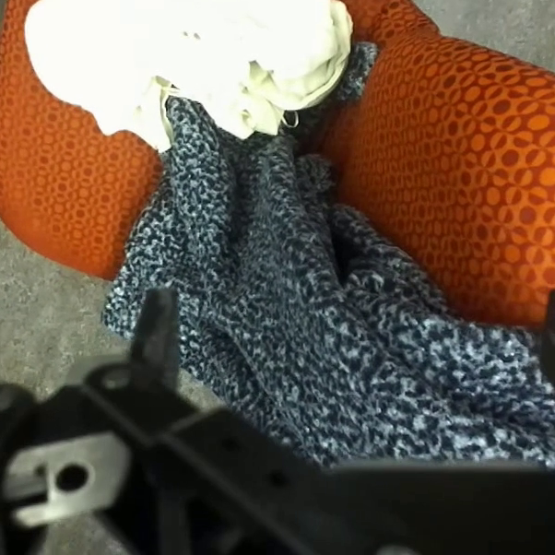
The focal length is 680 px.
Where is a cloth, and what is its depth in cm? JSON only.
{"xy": [188, 9], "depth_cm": 72.2}
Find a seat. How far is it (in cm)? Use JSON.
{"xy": [491, 171], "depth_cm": 48.2}
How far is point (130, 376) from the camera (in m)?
0.115
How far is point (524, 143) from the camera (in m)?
0.464
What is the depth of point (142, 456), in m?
0.100
